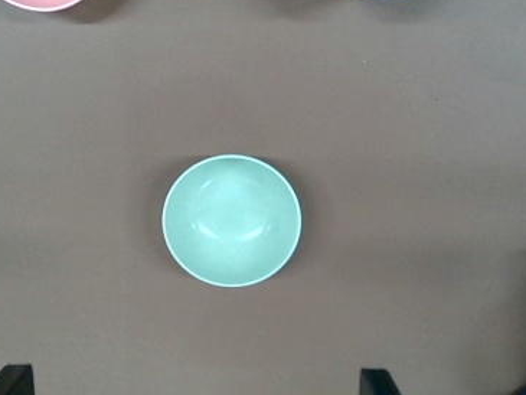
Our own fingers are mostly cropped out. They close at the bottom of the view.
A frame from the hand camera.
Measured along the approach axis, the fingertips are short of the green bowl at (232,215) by 42.5cm.
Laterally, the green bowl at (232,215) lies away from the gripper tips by 0.9cm to the right.
